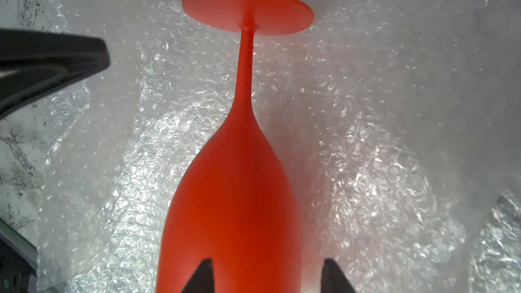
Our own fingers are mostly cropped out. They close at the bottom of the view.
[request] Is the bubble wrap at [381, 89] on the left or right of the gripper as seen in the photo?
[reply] I'd say right.
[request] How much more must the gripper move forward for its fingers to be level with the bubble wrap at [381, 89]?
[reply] 11.6 cm or so.
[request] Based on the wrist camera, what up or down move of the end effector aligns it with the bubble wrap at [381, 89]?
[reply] 1.3 cm up in the wrist view.
